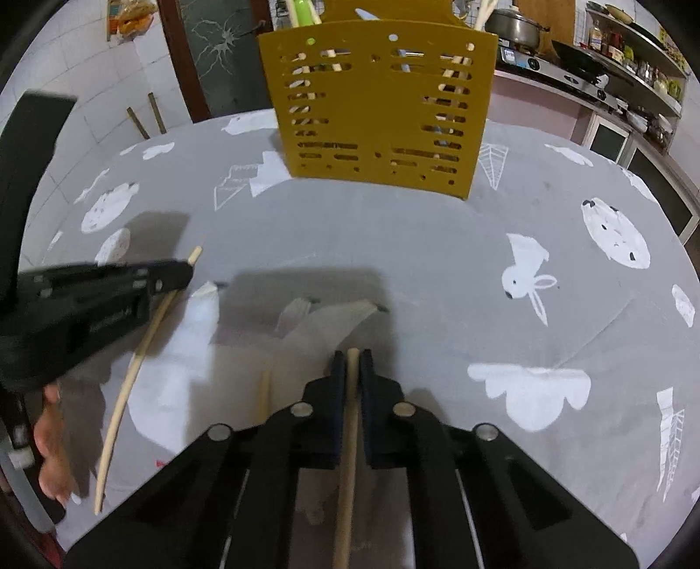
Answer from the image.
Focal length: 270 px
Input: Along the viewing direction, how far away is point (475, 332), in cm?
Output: 12.8cm
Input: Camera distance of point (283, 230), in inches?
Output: 7.0in
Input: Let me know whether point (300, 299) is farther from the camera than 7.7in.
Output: No
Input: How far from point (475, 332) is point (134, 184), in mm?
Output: 415mm
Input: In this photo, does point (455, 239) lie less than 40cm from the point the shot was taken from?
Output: Yes
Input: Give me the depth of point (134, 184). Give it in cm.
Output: 25.7cm
